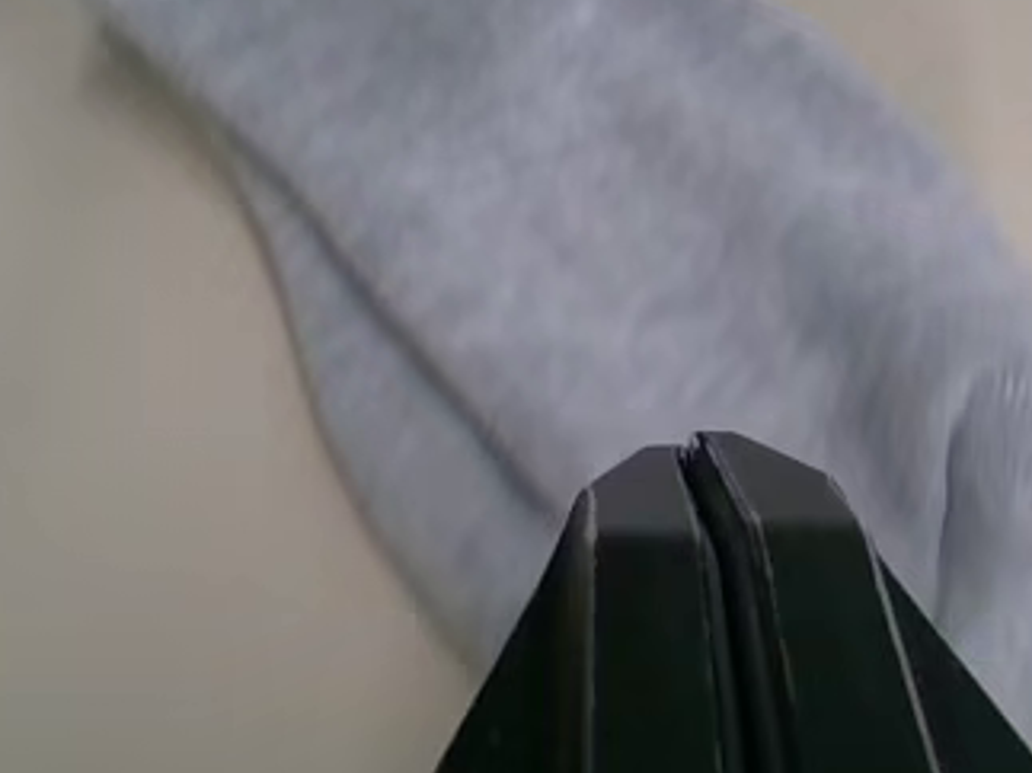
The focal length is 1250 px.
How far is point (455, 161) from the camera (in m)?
0.172
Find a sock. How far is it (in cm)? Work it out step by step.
Location: (589, 215)
Endpoints: (337, 452), (880, 96)
Size in pixels = √((880 - 337)² + (452 - 96)²) = 649 px
True size ≈ 8.5 cm
Distance = focal length · true size / size in pixels = 1250 · 8.5 / 649 = 16.4 cm
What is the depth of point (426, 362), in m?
0.154
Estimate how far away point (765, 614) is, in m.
0.067
